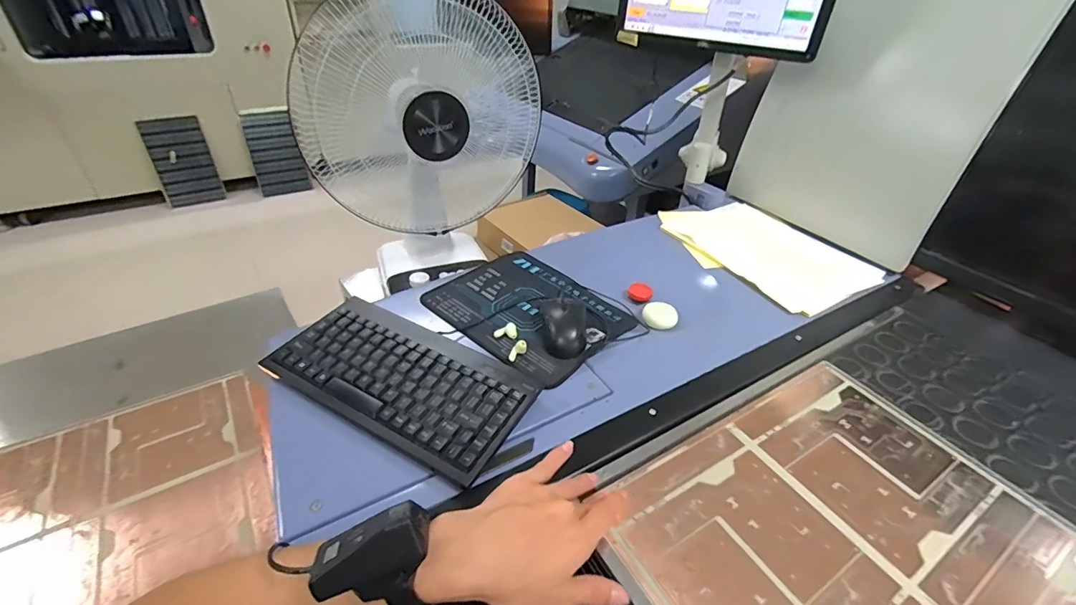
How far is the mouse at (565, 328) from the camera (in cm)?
61.5
